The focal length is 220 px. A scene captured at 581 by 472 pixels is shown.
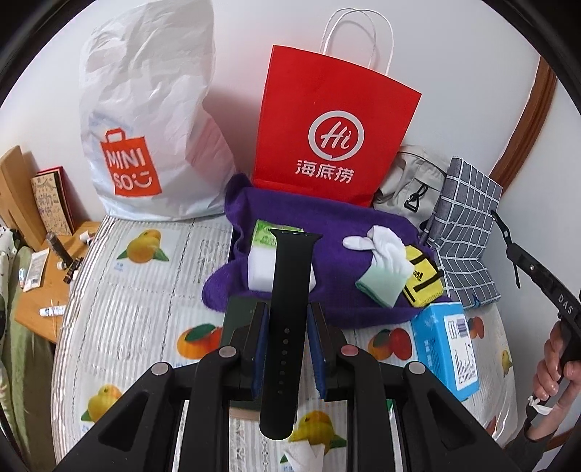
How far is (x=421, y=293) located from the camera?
0.989 ft

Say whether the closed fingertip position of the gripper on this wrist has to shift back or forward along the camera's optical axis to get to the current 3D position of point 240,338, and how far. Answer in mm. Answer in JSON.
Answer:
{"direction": "back", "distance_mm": 38}

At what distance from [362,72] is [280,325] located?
0.314m

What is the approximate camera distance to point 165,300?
0.256 meters

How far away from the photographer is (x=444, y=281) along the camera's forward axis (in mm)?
340

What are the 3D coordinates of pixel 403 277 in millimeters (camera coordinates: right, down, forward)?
(180, 38, 310)

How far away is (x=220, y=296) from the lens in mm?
244

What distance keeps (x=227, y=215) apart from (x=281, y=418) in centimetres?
27.2

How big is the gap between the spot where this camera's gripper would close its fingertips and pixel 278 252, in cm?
3.5

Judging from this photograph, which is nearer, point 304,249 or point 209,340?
point 304,249

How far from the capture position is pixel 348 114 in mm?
264

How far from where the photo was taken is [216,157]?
28.5 centimetres

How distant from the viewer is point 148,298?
0.823 feet

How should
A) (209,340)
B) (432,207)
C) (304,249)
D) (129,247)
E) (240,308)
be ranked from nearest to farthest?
(304,249), (240,308), (209,340), (129,247), (432,207)

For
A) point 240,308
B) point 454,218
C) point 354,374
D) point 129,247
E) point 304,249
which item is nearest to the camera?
point 354,374

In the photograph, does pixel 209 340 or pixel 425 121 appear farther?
pixel 425 121

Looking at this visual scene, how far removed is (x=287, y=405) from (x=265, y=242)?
221mm

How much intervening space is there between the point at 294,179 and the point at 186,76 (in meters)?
0.239

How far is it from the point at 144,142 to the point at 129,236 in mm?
172

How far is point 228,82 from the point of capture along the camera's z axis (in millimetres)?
305

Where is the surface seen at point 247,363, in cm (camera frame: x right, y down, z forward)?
(-1.5, 4.2, 7.5)

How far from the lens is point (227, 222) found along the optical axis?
0.357 metres

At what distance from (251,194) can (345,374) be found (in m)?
0.330

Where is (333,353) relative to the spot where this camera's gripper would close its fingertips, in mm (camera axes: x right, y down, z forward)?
(18, 4, -52)

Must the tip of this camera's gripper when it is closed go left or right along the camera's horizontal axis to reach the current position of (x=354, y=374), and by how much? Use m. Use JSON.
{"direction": "right", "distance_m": 0.024}

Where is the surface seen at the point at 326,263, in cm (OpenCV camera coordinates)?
(6.1, 1.7, 34.3)
